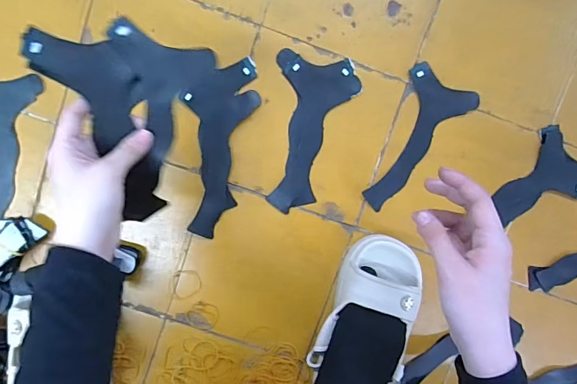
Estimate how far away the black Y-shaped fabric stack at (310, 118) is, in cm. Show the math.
Edges: (295, 52), (284, 214)
Actual span ~ 21.3 cm
Apparent span = sqrt((295 - 284)**2 + (214 - 52)**2) = 162 px
Focal length ~ 400 px
Distance from the camera = focal length * actual span / apparent span = 400 * 21.3 / 162 = 52.6 cm
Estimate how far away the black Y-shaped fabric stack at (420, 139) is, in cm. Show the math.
Edges: (474, 91), (368, 204)
Actual span ~ 20.7 cm
Apparent span = sqrt((474 - 368)**2 + (204 - 91)**2) = 155 px
Distance from the camera = focal length * actual span / apparent span = 400 * 20.7 / 155 = 53.4 cm
